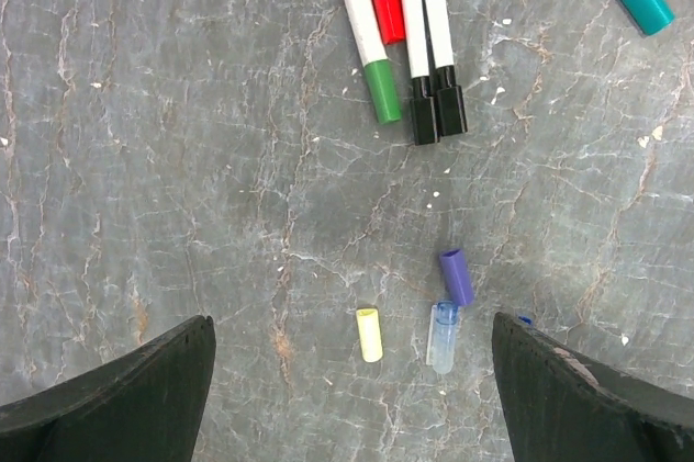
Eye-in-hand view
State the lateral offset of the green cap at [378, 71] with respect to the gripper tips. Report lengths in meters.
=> Right 0.013 meters.
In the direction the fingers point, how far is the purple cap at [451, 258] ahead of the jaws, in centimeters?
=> 8.4 centimeters.
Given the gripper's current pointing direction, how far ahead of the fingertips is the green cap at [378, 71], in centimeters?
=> 14.4 centimeters.
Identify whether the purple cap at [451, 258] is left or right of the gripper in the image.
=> Right.
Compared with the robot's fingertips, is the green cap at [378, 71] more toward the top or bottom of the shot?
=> Top.
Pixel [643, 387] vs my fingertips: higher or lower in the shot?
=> Lower.
